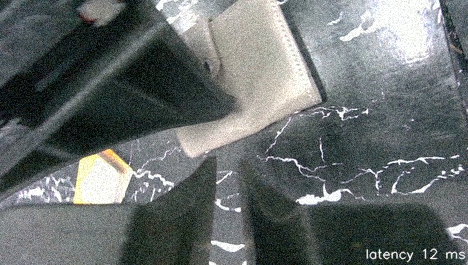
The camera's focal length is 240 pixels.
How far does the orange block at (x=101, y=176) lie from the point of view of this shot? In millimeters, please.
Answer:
roughly 244 millimeters
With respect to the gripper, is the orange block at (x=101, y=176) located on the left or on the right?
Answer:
left
